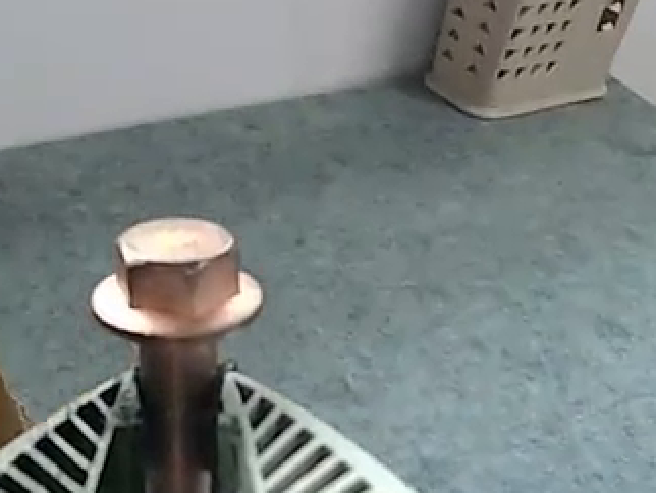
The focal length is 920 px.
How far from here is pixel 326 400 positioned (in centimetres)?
41.7

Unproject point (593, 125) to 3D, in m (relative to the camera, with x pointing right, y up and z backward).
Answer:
(0.193, 0.089, -0.709)

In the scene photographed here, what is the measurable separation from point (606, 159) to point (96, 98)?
351mm

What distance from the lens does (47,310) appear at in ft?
1.388

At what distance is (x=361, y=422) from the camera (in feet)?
1.345

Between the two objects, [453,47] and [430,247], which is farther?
[453,47]

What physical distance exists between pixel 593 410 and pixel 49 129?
0.337 metres

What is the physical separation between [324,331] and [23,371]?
148 mm

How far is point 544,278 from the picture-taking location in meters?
0.532

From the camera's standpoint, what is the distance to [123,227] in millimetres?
488

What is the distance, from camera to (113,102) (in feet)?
1.829

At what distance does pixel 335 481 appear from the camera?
0.341ft

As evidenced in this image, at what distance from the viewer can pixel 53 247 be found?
0.463 m

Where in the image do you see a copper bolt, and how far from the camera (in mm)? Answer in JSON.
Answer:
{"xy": [176, 306], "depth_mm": 118}

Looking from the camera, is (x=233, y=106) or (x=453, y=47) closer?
(x=233, y=106)

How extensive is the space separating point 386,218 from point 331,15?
16.6cm

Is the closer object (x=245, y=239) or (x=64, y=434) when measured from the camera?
(x=64, y=434)

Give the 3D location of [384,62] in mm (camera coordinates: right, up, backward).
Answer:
(41, 136, -692)
